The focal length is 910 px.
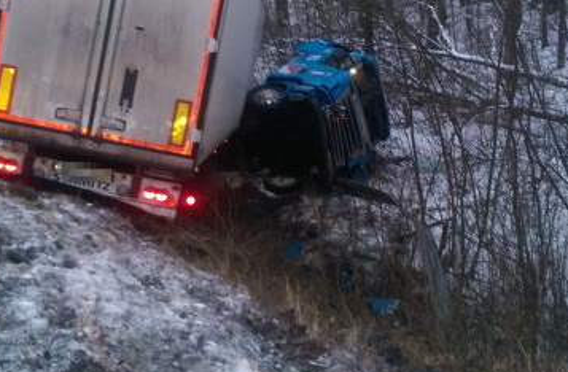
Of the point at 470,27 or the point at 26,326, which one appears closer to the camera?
the point at 26,326

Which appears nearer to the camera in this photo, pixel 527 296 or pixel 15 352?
pixel 15 352

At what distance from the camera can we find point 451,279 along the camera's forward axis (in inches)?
329

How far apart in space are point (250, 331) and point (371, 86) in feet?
20.4

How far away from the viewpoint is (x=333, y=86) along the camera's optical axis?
36.4ft

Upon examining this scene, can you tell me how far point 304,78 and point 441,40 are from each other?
1.99 metres

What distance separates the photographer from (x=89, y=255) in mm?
7590

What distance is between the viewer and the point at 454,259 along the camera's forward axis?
340 inches

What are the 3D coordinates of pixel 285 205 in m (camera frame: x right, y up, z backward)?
(0.02, -0.24, -11.05)

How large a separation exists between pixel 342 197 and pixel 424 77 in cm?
191

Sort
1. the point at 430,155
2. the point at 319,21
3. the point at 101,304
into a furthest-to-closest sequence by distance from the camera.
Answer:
1. the point at 319,21
2. the point at 430,155
3. the point at 101,304

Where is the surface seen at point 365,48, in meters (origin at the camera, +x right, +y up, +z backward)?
(1.09, 1.85, -12.08)

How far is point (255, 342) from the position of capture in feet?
22.3

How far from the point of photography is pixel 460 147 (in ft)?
28.6

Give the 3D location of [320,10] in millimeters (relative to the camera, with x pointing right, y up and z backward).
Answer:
(586, 2809, -14374)

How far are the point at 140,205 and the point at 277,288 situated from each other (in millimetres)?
1710

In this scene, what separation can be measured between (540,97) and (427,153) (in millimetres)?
1423

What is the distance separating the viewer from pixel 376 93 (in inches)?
496

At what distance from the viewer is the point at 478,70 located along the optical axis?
1013 cm

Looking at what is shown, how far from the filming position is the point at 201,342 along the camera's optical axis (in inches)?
247

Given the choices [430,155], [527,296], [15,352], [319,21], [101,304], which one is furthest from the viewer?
[319,21]

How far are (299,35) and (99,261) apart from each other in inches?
377

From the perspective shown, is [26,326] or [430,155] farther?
[430,155]
